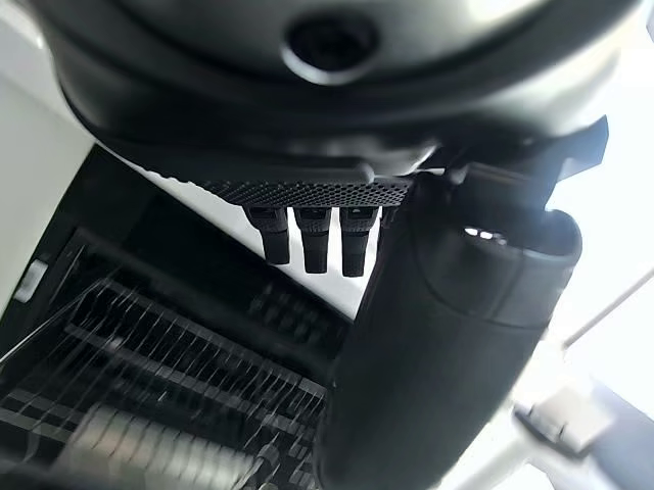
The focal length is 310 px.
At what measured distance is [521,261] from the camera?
63 mm

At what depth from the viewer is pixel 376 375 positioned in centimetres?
8.7

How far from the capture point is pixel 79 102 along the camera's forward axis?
0.057 metres

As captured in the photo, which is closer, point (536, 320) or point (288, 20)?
point (288, 20)

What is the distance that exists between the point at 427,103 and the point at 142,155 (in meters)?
0.058

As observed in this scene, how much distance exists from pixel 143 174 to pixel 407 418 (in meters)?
0.391

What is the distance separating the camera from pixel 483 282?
66mm

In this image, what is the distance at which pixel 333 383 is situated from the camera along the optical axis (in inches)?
4.10

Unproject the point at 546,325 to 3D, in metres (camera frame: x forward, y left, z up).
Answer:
(0.070, -0.047, -0.015)

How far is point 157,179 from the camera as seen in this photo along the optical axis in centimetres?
36.2

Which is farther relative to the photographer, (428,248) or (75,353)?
(75,353)

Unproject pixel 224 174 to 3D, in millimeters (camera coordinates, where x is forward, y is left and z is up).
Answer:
(69, 26, 19)

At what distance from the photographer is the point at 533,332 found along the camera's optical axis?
70 millimetres

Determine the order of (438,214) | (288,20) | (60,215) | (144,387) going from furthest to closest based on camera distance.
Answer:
(144,387) > (60,215) > (438,214) > (288,20)

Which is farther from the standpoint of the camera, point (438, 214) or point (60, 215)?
point (60, 215)

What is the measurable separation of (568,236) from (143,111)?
8.5 cm

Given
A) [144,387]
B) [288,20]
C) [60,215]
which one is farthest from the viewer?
[144,387]

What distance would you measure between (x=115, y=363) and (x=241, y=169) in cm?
53.8

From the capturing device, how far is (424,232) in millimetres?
70

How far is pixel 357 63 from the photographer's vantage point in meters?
0.049

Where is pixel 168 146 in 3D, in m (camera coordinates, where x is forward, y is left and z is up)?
(0.062, 0.035, 0.022)

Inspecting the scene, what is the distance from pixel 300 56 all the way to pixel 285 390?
1.858 ft

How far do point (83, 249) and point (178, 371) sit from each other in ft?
0.738
